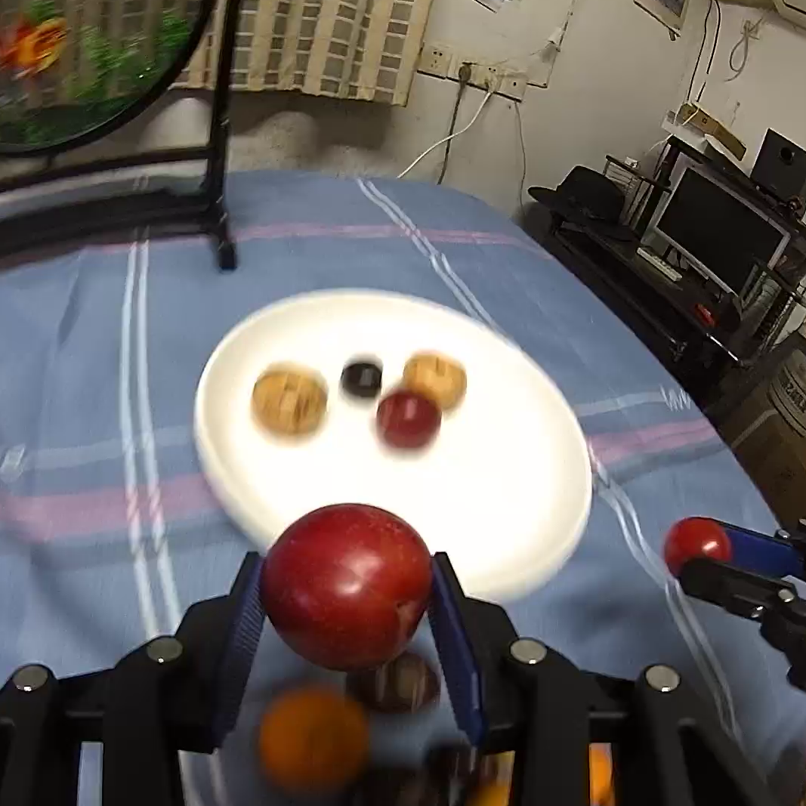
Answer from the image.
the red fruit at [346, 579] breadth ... 39 mm.
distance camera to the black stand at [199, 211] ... 418 mm.
